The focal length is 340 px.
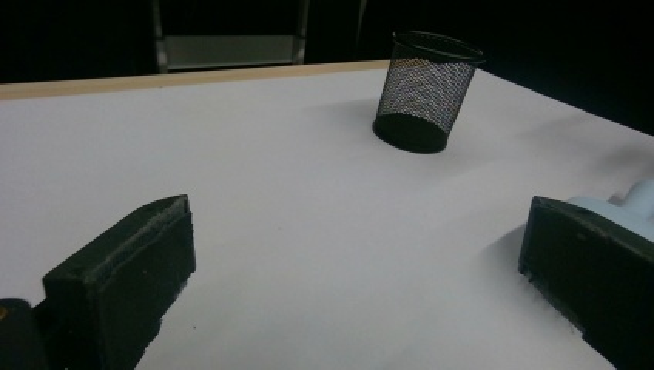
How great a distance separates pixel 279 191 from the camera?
0.837ft

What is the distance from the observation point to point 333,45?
2.277m

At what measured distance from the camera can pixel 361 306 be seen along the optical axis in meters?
0.184

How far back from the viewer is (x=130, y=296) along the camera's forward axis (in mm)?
60

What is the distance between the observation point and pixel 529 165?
0.358m

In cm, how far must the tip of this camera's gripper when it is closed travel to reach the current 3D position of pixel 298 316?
9.0

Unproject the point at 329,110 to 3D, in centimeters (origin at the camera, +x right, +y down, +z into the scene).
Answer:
(0.5, -8.7, 39.3)

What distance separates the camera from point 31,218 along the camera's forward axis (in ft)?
0.650

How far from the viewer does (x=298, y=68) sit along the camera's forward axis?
1.812 feet

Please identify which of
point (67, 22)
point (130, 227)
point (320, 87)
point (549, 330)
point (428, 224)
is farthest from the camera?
point (67, 22)

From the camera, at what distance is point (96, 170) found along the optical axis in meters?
0.243

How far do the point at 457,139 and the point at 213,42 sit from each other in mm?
1506

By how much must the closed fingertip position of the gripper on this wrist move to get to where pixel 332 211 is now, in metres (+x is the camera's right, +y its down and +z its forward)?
(-0.006, 0.014, 0.133)

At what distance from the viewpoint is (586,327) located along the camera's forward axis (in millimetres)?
73

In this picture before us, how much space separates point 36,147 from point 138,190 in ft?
0.327

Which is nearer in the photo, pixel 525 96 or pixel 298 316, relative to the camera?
pixel 298 316

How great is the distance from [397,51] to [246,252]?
8.97 inches

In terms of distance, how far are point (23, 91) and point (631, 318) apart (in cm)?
46.3

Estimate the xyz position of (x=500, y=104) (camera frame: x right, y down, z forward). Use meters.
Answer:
(0.272, -0.125, 0.516)

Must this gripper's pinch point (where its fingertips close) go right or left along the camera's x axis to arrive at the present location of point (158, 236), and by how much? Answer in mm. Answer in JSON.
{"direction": "left", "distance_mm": 46}

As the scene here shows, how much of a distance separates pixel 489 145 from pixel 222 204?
0.307m

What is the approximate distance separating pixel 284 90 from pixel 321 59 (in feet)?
6.586

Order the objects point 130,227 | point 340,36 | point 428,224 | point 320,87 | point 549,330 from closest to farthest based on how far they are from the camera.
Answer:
point 130,227 < point 549,330 < point 428,224 < point 320,87 < point 340,36

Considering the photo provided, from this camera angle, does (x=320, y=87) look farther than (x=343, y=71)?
No

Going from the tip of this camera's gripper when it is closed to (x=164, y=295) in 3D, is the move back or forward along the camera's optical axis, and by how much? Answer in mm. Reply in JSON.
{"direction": "back", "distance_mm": 41}

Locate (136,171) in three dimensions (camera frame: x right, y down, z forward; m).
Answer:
(-0.141, -0.009, 0.248)

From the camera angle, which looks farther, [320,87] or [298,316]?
[320,87]
